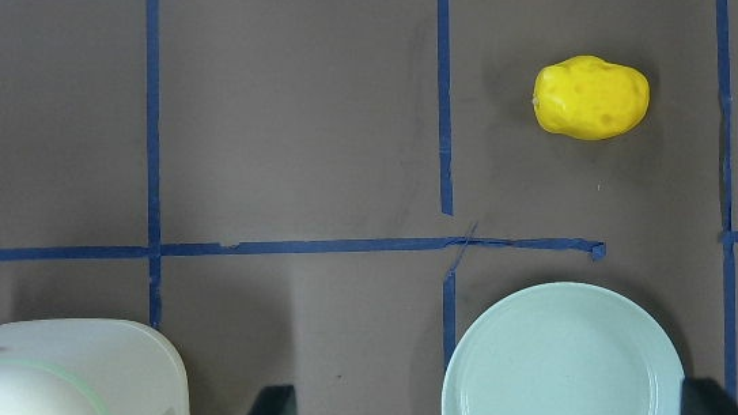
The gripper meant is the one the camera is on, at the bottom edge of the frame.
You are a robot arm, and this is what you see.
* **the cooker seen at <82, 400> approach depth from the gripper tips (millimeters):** 201
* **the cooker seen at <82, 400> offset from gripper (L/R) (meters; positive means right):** -0.222
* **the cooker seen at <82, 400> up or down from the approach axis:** down
